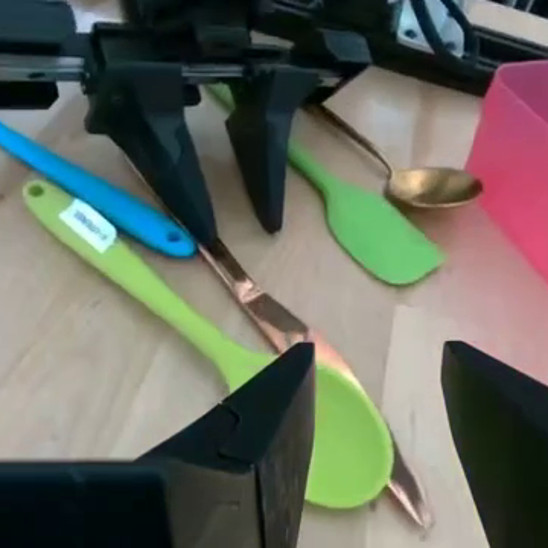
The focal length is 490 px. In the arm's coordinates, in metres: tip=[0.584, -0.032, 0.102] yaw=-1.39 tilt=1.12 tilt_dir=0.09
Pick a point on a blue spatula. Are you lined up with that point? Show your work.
Blue spatula: at (8, 130)
Where the gripper would land if lowered straight down: (313, 493)
Offset right in the image ≈ -0.164 m
Offset up in the image ≈ 0.161 m
Image right, in the arm's axes = (cos(yaw), sin(yaw)) = (cos(-1.39), sin(-1.39)) = (0.180, -0.984)
Image up, in the arm's axes = (-sin(yaw), cos(yaw)) = (0.984, 0.180)
Move = offset right · image right + offset up · image up = -0.164 · (0.180, -0.984) + 0.161 · (0.984, 0.180) = (0.129, 0.190) m
Target = tip + move = (0.584, -0.032) + (0.129, 0.190) = (0.713, 0.158) m
Length of the move = √(0.129² + 0.190²) = 0.230 m
Lined up (within 0.02 m)? 0.230 ≥ 0.02, so no
